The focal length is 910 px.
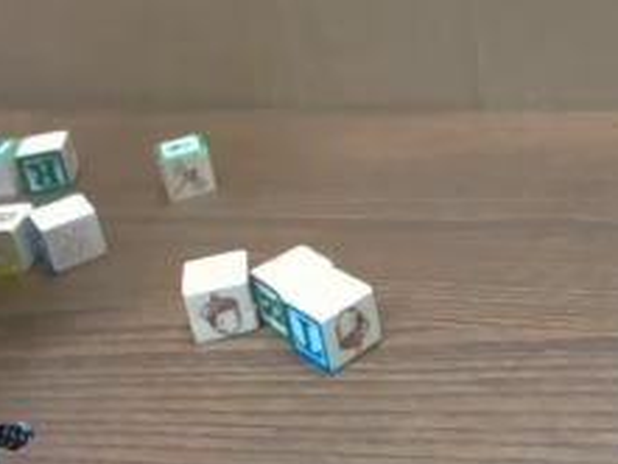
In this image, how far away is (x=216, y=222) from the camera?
0.57 m

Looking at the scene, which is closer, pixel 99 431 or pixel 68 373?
pixel 99 431

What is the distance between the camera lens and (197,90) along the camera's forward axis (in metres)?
0.74

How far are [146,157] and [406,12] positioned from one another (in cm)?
21.2

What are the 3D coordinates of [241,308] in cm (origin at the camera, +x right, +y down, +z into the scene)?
(-3.0, 3.6, 45.1)

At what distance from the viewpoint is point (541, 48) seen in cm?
60.2

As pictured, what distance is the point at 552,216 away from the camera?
1.622ft

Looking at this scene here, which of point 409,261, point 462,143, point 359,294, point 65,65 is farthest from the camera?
point 65,65

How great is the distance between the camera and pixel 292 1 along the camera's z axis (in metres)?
0.66

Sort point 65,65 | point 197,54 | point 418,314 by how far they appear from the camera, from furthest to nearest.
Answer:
point 65,65 > point 197,54 > point 418,314

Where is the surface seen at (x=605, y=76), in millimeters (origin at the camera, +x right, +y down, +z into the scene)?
(203, -105, 593)

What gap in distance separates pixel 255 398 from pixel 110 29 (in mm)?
425

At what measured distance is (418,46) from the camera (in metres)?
0.64

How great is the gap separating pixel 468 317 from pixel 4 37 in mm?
531

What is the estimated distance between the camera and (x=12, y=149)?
2.121ft

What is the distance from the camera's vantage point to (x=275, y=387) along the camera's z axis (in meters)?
0.42

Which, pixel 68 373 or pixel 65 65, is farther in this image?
pixel 65 65

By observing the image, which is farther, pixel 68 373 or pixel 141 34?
pixel 141 34

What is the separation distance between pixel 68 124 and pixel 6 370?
0.33 meters

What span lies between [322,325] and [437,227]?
128mm

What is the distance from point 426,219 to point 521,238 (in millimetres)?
61

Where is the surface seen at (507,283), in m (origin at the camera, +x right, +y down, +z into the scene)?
(0.100, 0.026, 0.448)

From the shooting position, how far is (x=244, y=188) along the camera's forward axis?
59.8 cm
